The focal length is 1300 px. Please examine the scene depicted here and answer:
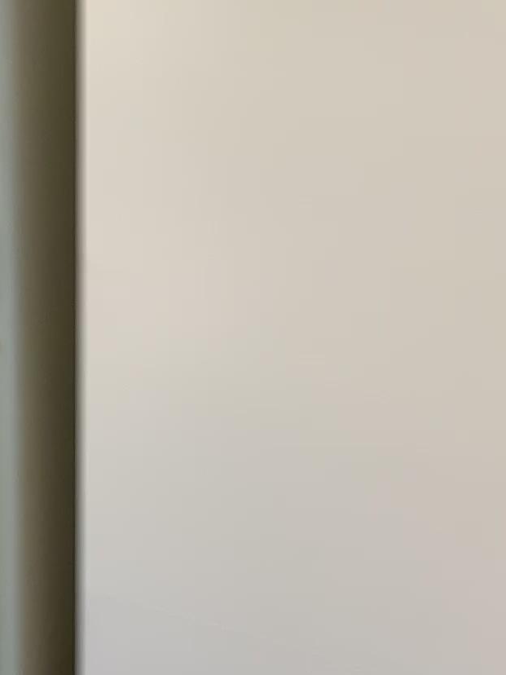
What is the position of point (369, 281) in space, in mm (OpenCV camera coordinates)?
(149, -72, 1696)

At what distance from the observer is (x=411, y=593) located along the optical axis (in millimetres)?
1787

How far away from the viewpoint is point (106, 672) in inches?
80.0

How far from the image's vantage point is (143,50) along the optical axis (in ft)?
5.69

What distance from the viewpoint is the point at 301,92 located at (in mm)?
1661

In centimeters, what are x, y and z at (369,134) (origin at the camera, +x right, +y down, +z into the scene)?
(14, -25, 164)

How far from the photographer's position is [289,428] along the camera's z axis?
180cm

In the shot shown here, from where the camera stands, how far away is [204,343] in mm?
1816

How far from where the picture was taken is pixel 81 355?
192cm

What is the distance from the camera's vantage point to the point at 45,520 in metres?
2.17

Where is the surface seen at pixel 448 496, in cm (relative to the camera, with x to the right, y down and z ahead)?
(25, 21, 173)

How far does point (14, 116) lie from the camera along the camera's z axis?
1.90 meters
